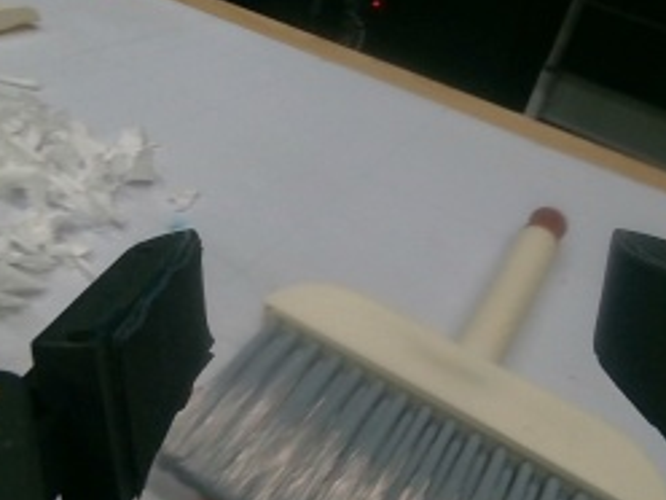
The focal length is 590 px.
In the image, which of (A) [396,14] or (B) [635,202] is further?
(A) [396,14]

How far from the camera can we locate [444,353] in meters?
0.240

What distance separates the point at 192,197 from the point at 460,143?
210mm

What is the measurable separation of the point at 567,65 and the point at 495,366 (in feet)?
5.335

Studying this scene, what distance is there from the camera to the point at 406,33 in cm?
189.4

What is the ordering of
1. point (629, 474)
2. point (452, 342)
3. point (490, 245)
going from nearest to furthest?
point (629, 474)
point (452, 342)
point (490, 245)

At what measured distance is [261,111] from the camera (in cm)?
41.2

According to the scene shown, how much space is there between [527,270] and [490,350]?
0.231ft

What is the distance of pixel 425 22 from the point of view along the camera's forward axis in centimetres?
182.9

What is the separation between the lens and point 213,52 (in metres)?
0.483

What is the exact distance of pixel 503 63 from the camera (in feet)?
5.571

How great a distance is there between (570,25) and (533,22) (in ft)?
0.347

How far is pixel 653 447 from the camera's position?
0.236m

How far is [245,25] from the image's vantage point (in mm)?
592

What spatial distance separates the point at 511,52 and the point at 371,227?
5.059ft

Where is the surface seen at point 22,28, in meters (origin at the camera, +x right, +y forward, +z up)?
(-0.238, 0.455, 0.170)

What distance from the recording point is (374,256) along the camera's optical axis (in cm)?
30.4

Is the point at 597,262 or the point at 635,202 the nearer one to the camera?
the point at 597,262

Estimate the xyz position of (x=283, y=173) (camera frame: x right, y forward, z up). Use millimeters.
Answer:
(-29, 353, 46)

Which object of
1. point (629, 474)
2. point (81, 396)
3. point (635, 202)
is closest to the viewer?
point (81, 396)

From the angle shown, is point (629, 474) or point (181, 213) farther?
point (181, 213)

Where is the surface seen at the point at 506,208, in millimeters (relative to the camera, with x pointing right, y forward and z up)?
(111, 369, 27)
